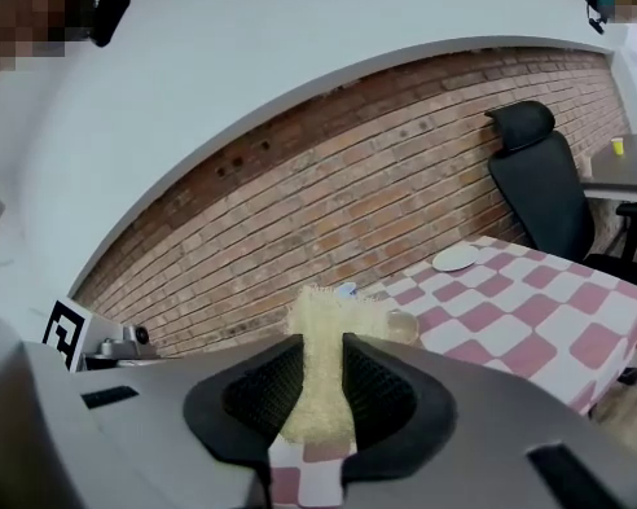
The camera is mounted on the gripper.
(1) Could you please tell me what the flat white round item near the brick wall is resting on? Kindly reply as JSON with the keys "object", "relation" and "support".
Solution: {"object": "flat white round item", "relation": "on", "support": "checkered tablecloth"}
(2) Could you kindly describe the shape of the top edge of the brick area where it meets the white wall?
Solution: It appears as a curved arch.
(3) What depth would a depth sensor at the camera report for the surface at (197, 184) (cm)?
Solution: 68.4
(4) From the camera, how far is the spot at pixel (403, 321) (cm)?
Solution: 42.5
(5) Does the surface at (148, 328) or the surface at (434, 140) sit farther from the camera?
Solution: surface at (148, 328)
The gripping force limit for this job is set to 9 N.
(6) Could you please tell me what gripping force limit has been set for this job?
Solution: 9 N
(7) Which of the two, the surface at (320, 115) or the surface at (224, 311), is further from the camera?
Solution: surface at (224, 311)
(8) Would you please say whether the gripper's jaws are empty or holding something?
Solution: Holding something
